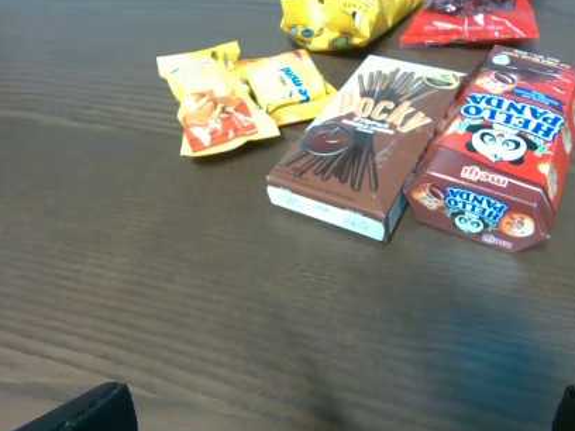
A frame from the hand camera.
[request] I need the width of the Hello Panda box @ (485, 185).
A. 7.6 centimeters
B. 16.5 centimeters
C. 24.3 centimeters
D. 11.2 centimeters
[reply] A
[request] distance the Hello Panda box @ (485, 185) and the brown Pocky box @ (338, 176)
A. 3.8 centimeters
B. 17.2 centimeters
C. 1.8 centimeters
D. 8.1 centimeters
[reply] D
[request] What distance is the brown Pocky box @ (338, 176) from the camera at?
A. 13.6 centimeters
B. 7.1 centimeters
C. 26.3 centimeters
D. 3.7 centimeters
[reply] C
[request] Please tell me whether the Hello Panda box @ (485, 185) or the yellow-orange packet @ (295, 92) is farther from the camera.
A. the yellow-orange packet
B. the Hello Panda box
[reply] A
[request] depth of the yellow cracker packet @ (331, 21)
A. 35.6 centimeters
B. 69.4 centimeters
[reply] A
